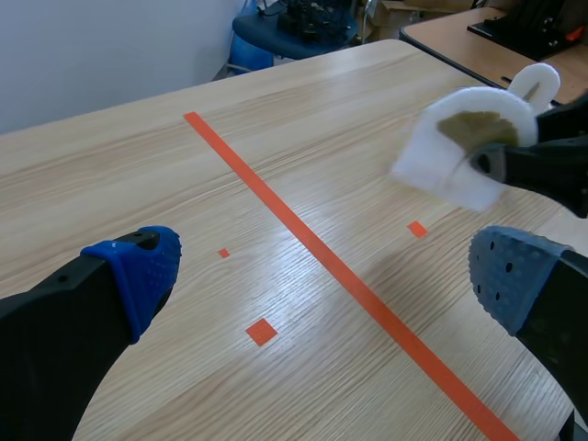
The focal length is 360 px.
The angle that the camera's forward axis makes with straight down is 42 degrees.
